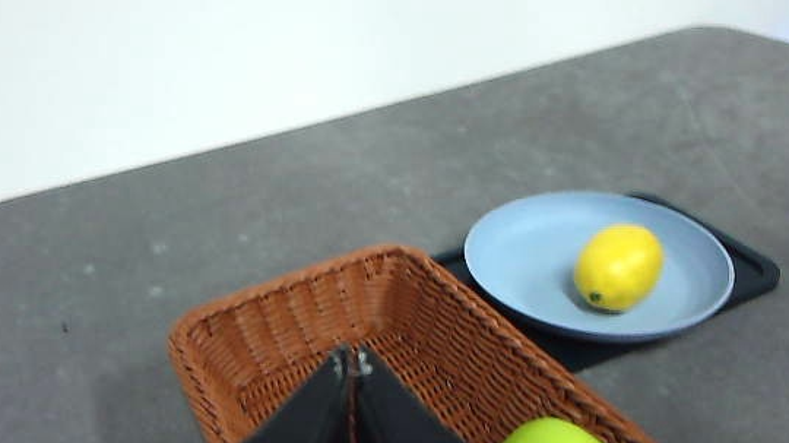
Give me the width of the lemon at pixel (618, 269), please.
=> Somewhere near 7.3 centimetres.
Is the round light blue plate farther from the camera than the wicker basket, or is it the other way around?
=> The round light blue plate lies farther out.
